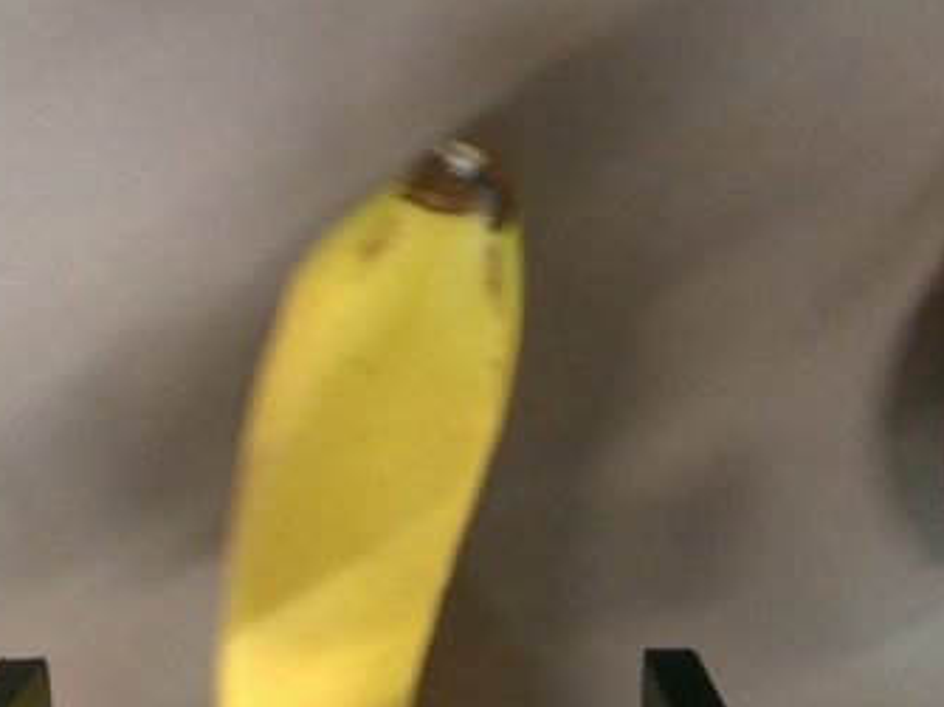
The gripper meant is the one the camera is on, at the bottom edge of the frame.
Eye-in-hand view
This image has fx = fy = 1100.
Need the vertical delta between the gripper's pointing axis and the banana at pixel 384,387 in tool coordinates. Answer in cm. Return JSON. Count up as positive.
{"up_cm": 4.8}
